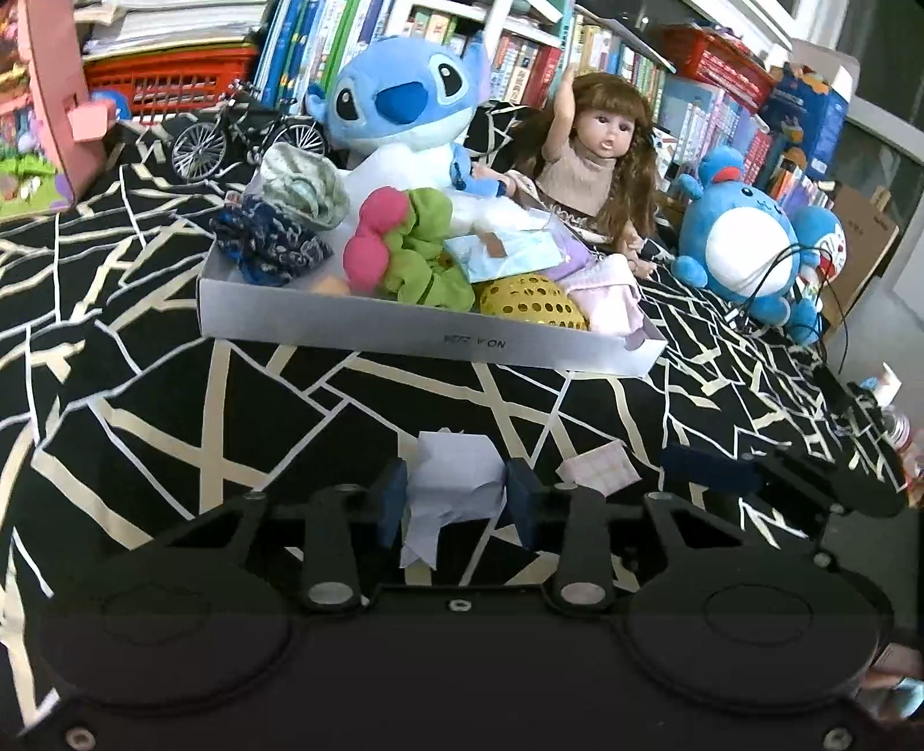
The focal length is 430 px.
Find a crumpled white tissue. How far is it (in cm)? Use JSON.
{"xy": [450, 491], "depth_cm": 14.2}
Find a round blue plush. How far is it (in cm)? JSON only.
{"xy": [744, 236], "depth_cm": 48.9}
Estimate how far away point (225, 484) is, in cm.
14.9
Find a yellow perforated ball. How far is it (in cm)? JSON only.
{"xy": [530, 303], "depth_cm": 26.8}
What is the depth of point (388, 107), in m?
0.331
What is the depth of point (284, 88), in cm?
38.4
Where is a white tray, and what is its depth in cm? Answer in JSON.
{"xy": [405, 331], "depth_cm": 22.9}
